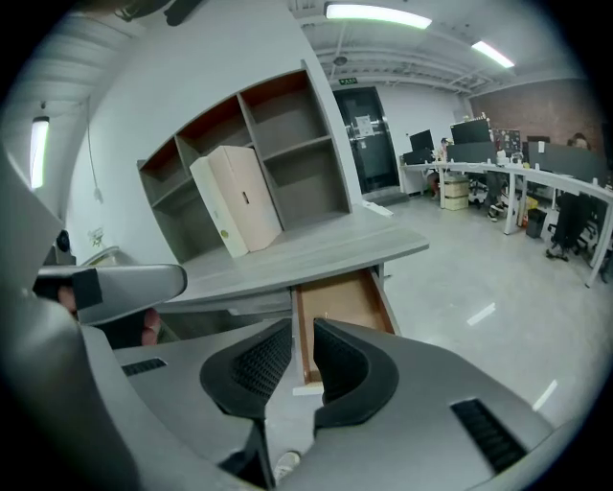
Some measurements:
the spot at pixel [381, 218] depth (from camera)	36.8 centimetres
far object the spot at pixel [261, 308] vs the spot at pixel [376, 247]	the spot at pixel [261, 308]
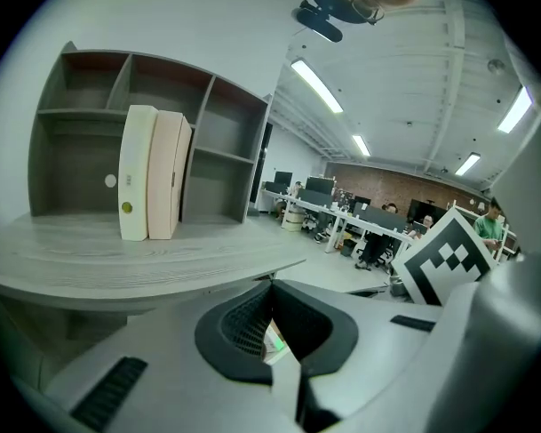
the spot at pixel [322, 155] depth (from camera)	457.3 centimetres
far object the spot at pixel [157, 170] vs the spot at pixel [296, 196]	the spot at pixel [296, 196]
